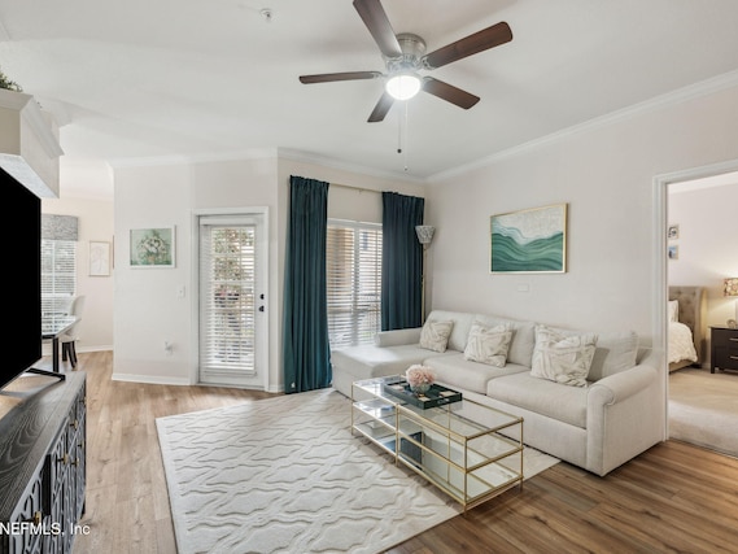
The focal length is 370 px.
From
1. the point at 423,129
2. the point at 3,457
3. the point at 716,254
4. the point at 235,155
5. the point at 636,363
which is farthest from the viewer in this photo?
the point at 716,254

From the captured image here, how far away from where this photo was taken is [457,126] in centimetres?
355

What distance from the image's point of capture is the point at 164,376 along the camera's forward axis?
445 cm

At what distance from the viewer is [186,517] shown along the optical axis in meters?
2.02

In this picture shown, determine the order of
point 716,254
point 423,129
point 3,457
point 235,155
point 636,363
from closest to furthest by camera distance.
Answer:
point 3,457, point 636,363, point 423,129, point 235,155, point 716,254

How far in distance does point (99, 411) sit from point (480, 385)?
143 inches

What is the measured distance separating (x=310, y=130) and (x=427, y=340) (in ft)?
8.69

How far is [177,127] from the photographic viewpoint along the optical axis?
140 inches

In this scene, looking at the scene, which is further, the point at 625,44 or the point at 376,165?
the point at 376,165

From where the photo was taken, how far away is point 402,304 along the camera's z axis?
201 inches

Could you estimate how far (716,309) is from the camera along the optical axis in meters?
5.42

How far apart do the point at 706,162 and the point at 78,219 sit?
829cm

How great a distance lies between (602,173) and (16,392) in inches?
174

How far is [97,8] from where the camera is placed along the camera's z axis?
195 centimetres

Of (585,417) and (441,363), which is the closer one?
(585,417)

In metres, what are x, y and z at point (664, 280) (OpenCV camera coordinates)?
(2.38, 0.03, 3.03)

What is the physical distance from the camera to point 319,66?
253cm

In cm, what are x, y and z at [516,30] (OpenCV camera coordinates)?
(86, -144, 217)

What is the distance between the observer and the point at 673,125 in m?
2.94

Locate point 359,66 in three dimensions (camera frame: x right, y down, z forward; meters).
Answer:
(-0.07, -1.45, 2.54)

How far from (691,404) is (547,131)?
124 inches

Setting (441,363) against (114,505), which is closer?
(114,505)

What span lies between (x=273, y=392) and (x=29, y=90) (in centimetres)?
343
